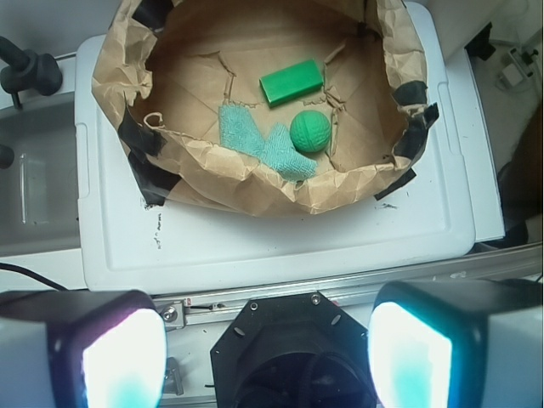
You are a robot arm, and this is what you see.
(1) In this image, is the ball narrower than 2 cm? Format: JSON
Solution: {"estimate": false}
